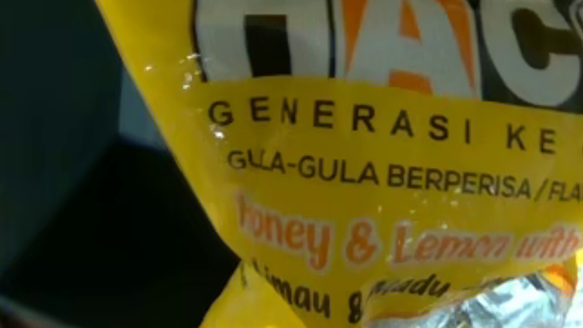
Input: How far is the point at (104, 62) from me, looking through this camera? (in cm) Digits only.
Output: 25
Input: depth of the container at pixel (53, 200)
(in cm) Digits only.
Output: 25
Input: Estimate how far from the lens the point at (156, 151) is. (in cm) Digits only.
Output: 28
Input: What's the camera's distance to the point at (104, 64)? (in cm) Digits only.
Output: 25
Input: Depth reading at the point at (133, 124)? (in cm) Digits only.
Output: 27
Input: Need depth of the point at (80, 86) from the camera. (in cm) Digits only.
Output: 24
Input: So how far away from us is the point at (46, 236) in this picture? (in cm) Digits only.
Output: 25
